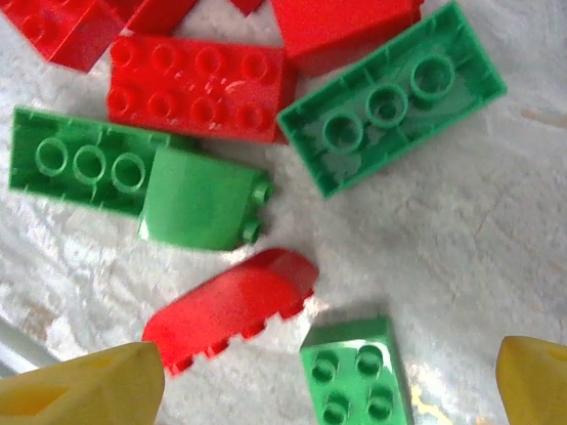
If a zoomed-in crop is centered on the green two-by-two brick located at (x=191, y=200) and I want it on the green plastic brick located at (x=428, y=79) instead, which way do I slide the crop, left or right?
=> Right
If this photo were mirrored horizontally, would the green plastic brick located at (x=428, y=79) appear to the right or left of the green two-by-two brick located at (x=191, y=200)?
=> Left
